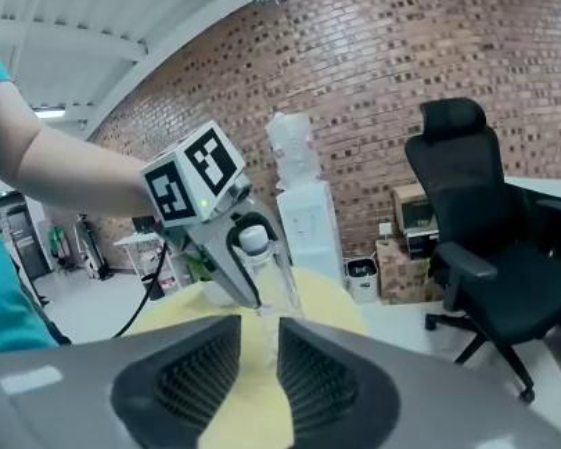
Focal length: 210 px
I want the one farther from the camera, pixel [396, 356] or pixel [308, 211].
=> Pixel [308, 211].
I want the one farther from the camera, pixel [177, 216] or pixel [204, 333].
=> Pixel [177, 216].
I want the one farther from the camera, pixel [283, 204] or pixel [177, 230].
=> Pixel [283, 204].
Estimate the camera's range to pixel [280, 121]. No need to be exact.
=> 1358 millimeters.
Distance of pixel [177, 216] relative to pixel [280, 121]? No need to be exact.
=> 1373 millimeters.
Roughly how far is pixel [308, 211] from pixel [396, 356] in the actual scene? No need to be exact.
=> 1338 millimeters.
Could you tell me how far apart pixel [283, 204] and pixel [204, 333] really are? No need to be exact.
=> 1366 millimeters.
